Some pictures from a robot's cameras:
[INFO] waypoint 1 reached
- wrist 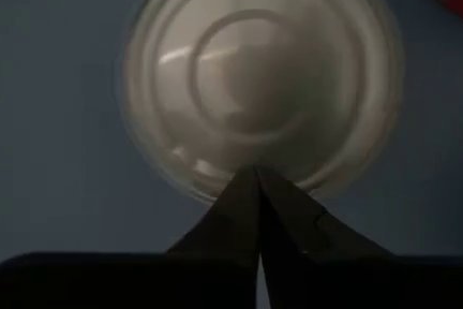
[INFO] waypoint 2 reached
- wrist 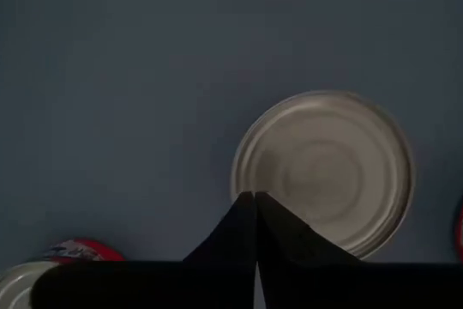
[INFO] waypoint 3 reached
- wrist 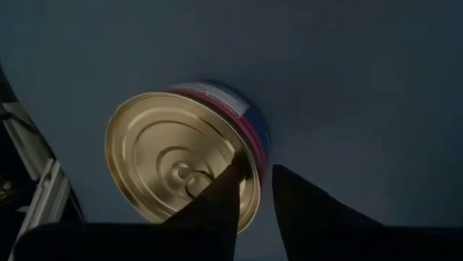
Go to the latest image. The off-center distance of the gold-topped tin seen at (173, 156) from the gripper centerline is 4.0 cm to the left.
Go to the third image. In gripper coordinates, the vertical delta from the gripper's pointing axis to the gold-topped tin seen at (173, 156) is 0.4 cm up.
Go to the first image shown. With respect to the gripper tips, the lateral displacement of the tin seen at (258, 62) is 0.2 cm to the right.
